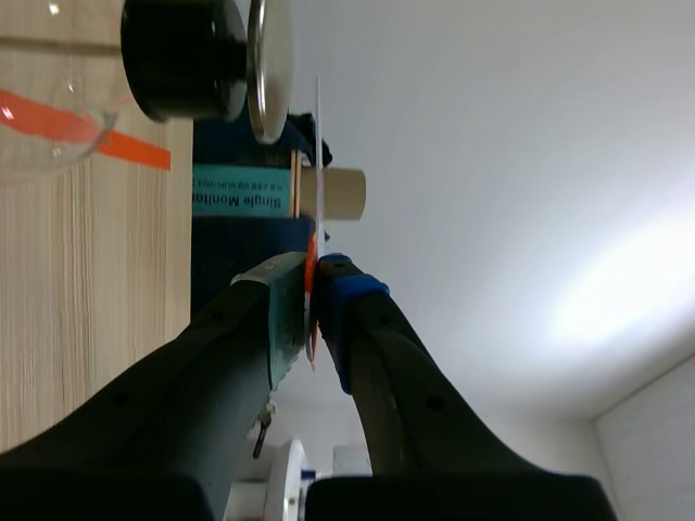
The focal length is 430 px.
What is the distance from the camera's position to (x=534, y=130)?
1.028 m

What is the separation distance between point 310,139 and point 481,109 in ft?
1.801

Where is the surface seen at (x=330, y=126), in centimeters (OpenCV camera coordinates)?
(-5.7, -32.4, 104.6)

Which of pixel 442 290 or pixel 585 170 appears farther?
pixel 442 290

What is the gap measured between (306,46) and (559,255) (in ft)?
3.282

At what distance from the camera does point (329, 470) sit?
232.3 cm

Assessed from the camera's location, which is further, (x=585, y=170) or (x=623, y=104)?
(x=585, y=170)

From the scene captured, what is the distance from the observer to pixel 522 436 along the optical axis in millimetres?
2391

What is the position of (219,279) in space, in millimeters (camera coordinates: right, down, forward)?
(-178, 29, 564)

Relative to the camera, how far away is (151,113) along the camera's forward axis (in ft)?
0.421

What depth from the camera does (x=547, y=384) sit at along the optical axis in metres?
2.094

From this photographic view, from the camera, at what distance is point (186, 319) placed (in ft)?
1.590

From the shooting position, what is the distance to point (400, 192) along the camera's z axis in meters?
1.200

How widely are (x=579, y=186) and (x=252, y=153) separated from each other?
95.8 centimetres

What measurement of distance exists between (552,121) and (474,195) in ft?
0.909

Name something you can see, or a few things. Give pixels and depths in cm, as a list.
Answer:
- wall (489, 130): 103.6 cm

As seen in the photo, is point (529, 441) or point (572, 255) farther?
point (529, 441)

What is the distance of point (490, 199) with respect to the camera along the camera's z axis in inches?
47.30
